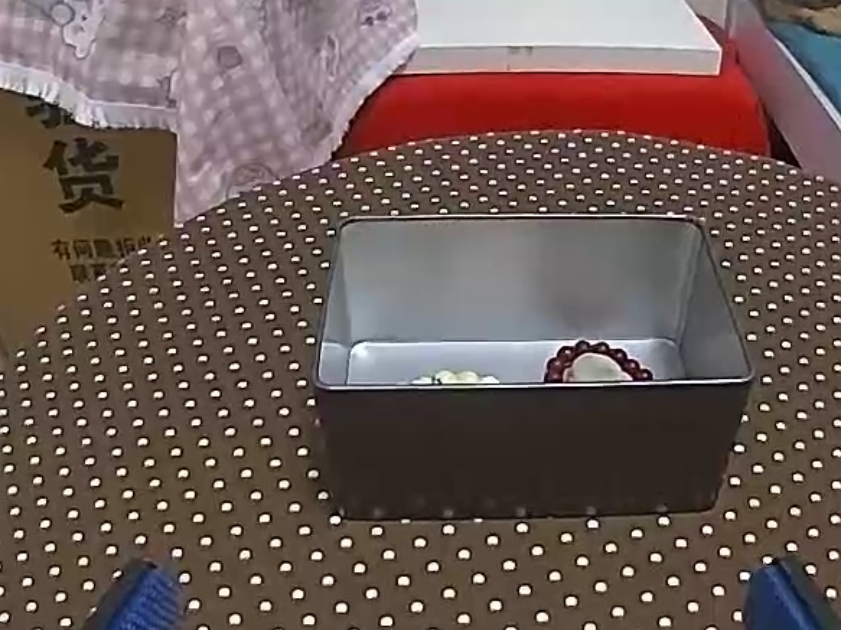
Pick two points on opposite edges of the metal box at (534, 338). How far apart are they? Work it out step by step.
Real size ≈ 11.9 cm
Endpoints: (534, 216), (534, 515)
Apparent size = 515 - 216 = 299 px
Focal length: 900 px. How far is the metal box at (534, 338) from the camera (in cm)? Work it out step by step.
Distance from the camera = focal length * real size / apparent size = 900 * 11.9 / 299 = 35.8 cm
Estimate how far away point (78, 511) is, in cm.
32.8
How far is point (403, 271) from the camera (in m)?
0.369
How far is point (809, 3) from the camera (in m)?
1.384
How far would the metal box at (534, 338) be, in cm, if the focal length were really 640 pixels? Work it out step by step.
Distance from the camera = focal length * real size / apparent size = 640 * 11.9 / 299 = 25.5 cm
